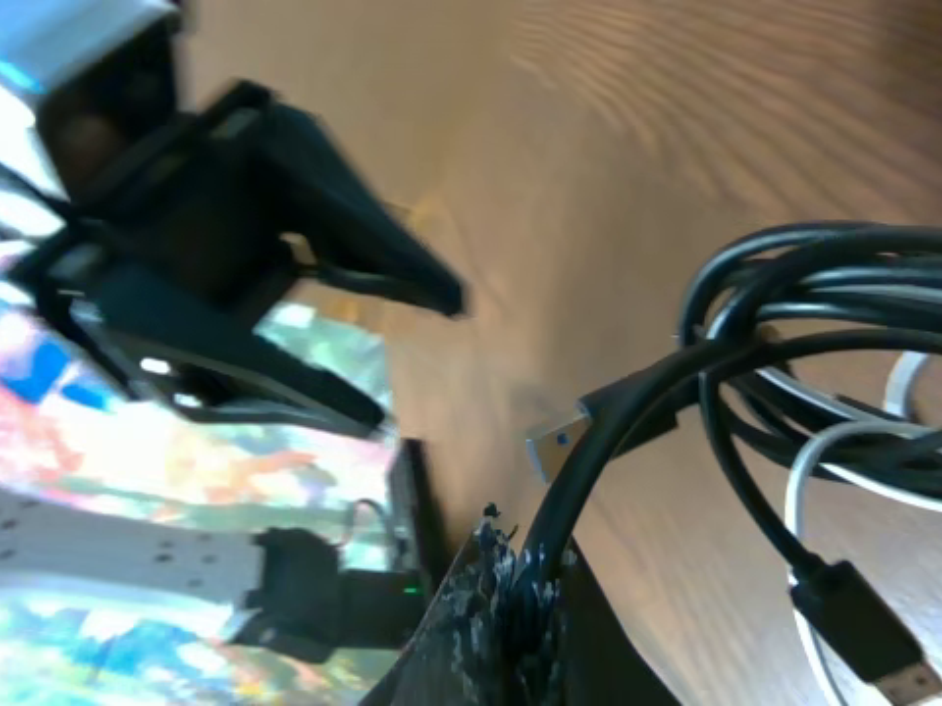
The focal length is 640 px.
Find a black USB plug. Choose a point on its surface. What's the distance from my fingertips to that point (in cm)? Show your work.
Where the fingertips would meet: at (503, 583), depth ≈ 9.5 cm
Black USB plug: at (838, 605), depth ≈ 12.0 cm
Forward = object depth - fingertip depth = 12.0 - 9.5 = 2.5 cm
Right of the fingertips ≈ 6.4 cm
Down from the fingertips ≈ 1.4 cm
Straight-line distance = √(forward² + right² + down²) = √(2.5² + 6.4² + 1.4²) = 7.0 cm
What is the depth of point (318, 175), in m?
0.188
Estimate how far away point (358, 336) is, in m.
1.042
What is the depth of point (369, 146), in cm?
87.9
